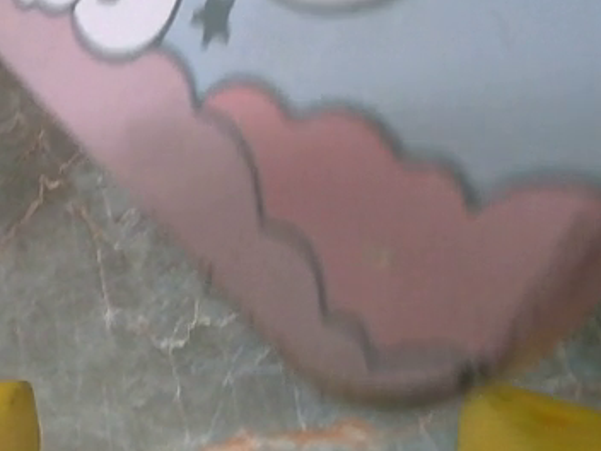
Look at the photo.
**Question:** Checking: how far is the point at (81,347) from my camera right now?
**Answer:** ~20.1 centimetres

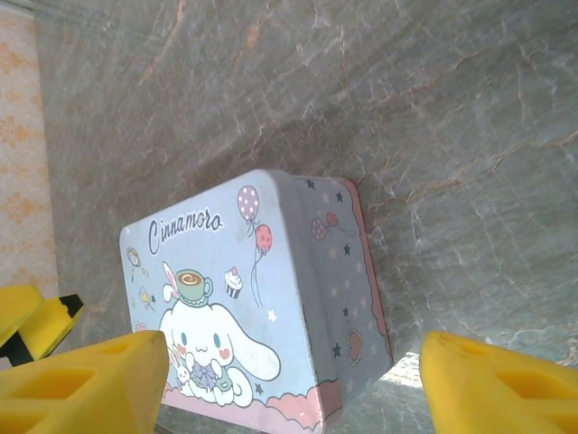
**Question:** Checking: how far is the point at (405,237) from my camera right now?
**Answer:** ~20.1 centimetres

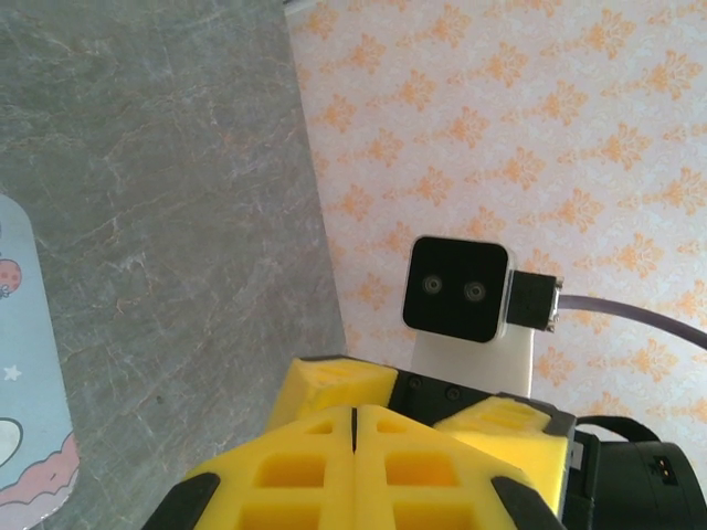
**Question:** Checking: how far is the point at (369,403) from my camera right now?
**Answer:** ~13.9 centimetres

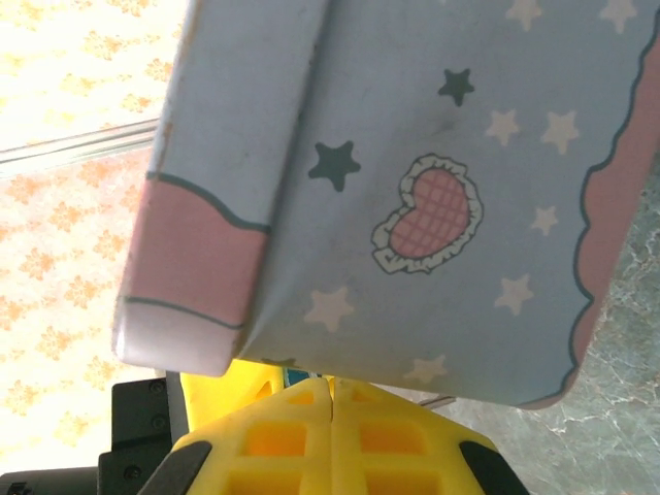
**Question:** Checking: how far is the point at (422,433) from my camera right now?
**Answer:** ~6.7 centimetres

